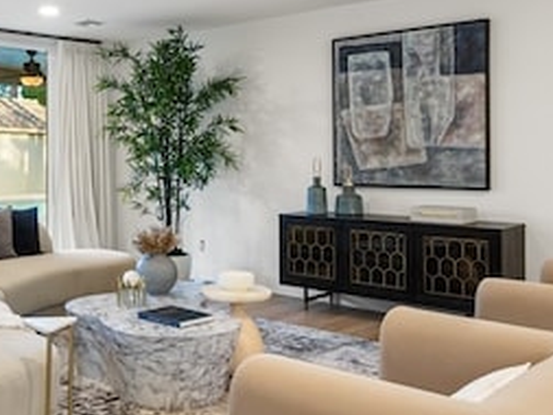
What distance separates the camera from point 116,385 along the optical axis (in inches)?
139

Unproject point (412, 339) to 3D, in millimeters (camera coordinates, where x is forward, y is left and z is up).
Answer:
(2453, -457, -455)

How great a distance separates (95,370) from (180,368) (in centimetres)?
64

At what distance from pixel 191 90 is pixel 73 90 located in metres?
1.37

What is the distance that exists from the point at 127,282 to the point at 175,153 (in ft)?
8.79

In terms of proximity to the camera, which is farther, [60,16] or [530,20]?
[60,16]

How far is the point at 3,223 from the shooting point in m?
5.21

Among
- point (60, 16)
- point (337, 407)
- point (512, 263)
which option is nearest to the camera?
point (337, 407)

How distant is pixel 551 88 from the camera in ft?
16.0

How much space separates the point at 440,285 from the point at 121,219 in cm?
385

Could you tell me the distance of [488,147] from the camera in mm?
5127

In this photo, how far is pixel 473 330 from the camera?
2.35 m

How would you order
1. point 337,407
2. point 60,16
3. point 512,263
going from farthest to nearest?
1. point 60,16
2. point 512,263
3. point 337,407

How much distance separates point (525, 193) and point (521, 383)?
3.57 m

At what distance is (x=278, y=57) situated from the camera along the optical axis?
20.1ft

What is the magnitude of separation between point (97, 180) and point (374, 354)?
3.96 meters

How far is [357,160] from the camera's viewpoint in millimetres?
5676

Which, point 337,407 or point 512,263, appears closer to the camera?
point 337,407

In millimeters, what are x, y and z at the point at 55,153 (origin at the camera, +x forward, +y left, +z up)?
(6853, 2253, 544)

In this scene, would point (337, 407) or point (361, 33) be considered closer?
point (337, 407)

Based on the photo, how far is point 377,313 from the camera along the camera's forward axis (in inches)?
219

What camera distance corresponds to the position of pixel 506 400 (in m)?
1.53

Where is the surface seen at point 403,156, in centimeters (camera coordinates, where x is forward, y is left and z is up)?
(547, -96, 40)
